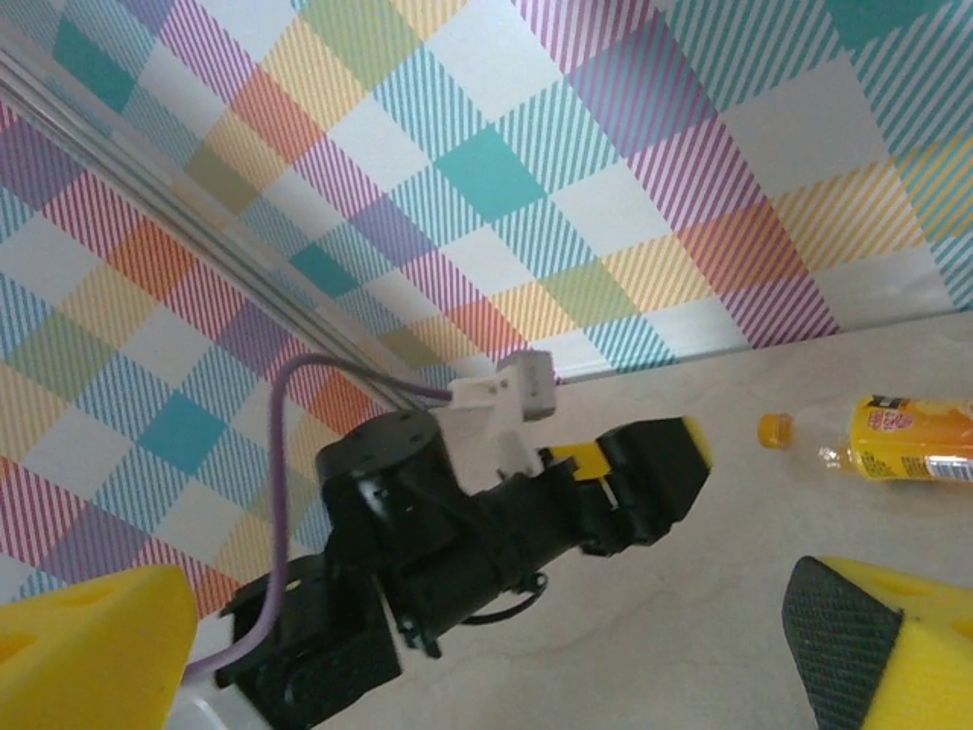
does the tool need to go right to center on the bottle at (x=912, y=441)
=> yep
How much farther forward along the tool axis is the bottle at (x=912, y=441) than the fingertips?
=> ~270 mm
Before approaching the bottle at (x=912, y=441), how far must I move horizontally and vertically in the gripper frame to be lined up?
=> right 290 mm, then down 149 mm
